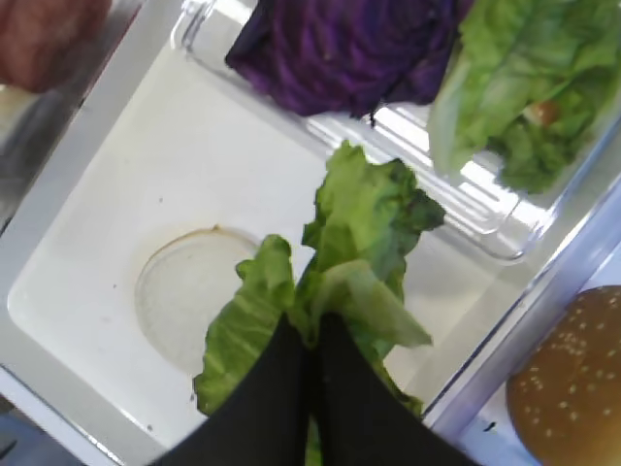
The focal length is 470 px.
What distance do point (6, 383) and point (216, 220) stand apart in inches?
6.42

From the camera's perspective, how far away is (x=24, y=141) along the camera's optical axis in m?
0.288

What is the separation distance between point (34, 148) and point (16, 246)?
6.4 centimetres

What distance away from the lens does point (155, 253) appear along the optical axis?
0.289 meters

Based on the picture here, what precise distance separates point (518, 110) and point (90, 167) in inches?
9.77

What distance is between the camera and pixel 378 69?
0.233 m

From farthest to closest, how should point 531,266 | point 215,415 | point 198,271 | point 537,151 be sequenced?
point 198,271 > point 531,266 > point 537,151 > point 215,415

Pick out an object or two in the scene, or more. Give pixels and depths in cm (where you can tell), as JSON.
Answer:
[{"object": "purple cabbage", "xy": [348, 49], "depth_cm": 23.2}, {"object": "frilly green lettuce leaf", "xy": [367, 218]}]

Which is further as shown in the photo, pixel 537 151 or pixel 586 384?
pixel 537 151

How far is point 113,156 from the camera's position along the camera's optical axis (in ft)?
0.963

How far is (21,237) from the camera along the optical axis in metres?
0.301

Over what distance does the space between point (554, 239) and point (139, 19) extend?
26.7 cm

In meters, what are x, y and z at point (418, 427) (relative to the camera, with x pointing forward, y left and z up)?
(0.071, -0.016, -0.031)

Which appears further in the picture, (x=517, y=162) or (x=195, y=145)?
(x=195, y=145)

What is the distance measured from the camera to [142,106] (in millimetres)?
290

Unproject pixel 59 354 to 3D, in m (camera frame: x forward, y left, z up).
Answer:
(0.307, 0.163, -0.088)

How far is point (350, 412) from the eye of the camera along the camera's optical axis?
0.075 metres

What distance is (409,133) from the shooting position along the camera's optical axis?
26.4cm
